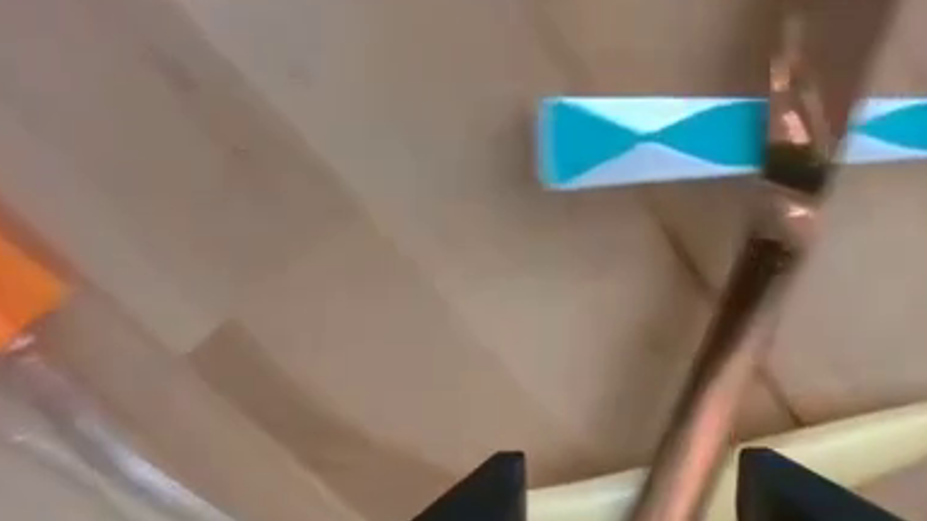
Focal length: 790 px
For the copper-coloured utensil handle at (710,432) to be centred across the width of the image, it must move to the left.
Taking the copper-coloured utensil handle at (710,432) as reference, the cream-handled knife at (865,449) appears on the right side in the photo.
